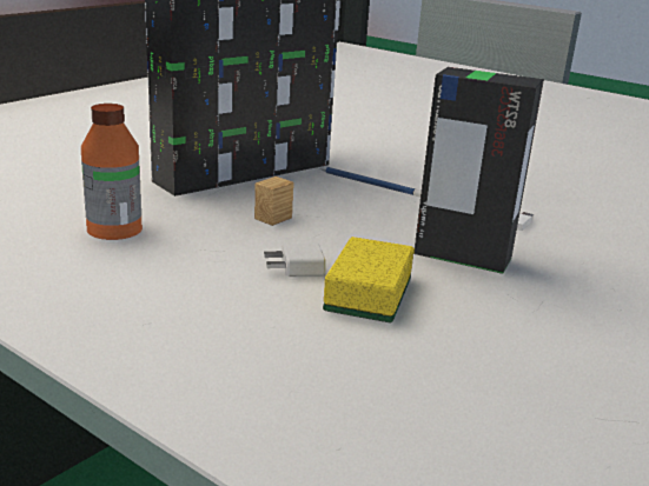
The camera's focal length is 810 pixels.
[request] is the box at pixel (476, 166) behind the pen at pixel (371, 181) depth-wise
(Y/N)
[reply] N
[request] How far away does the block at pixel (273, 200) sit from the point where this was shot?
[reply] around 80.5 cm
[request] Tell me which of the surface at (349, 142) and the surface at (352, 285) is more distant from the lens.
[reply] the surface at (349, 142)
[request] Need depth of the charger at pixel (298, 259) from the camera.
[reply] around 70.6 cm
[request] Distance of the surface at (291, 246) from the lens?
[reply] around 72.9 cm
[request] How far from the camera would you say the surface at (584, 424) is?
[reply] around 53.8 cm
[request] Could you estimate how far the surface at (438, 241) is from the camera?
[reply] around 75.7 cm
[request] what depth is the surface at (322, 290) at
[reply] around 69.3 cm
